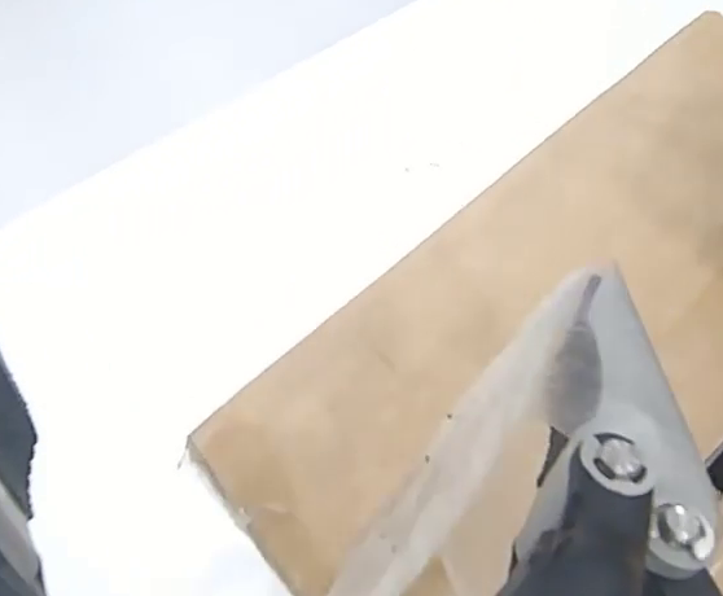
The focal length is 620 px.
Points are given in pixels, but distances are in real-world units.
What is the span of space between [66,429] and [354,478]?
0.845ft

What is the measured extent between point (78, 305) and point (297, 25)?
1.26 m

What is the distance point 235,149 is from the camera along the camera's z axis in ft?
1.59

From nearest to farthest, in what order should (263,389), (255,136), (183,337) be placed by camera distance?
(263,389) < (183,337) < (255,136)

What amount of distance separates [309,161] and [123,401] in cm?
22.5

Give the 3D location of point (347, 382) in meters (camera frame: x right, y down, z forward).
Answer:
(-0.005, 0.030, 0.224)

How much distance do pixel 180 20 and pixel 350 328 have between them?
1.54m

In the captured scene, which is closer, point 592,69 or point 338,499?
point 338,499

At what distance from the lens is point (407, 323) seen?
0.770 feet

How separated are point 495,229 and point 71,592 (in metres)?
0.30

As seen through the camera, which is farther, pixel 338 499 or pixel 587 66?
pixel 587 66

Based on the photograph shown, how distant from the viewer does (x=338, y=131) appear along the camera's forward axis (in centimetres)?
49.1

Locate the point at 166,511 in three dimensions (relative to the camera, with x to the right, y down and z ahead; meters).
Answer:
(-0.115, 0.127, 0.362)

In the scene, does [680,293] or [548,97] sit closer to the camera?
[680,293]

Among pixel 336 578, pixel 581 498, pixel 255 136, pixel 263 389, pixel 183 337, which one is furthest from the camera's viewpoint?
pixel 255 136

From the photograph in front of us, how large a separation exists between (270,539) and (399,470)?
0.05 m

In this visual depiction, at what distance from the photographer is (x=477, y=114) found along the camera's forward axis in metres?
0.49

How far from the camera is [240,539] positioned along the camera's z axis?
35.5cm

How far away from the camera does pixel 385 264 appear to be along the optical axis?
43.5 centimetres

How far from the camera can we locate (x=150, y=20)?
151.5 centimetres

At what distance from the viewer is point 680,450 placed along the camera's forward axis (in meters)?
0.10

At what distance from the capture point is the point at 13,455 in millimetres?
95

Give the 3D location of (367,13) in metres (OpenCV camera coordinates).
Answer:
(0.018, -0.699, 1.493)
